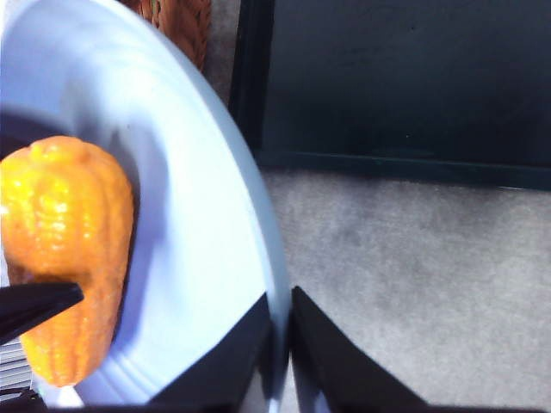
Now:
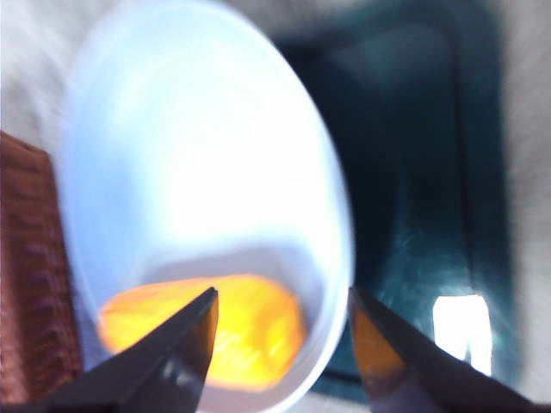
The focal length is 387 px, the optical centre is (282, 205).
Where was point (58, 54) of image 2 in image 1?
out of view
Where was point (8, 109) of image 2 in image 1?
out of view
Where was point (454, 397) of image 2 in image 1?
on the gripper
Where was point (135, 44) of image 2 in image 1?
out of view
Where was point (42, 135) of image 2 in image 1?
out of view
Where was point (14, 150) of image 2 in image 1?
out of view
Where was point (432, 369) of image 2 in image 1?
on the gripper
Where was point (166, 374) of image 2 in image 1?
on the gripper
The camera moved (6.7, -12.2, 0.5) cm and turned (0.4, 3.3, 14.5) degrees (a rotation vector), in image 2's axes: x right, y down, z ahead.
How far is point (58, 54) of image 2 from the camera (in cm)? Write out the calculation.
Match in image 1: out of view, so can't triangulate
Depth by eye ≈ 29.2 cm
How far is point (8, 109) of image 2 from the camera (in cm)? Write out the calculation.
Match in image 1: out of view, so can't triangulate
Depth by eye ≈ 35.4 cm
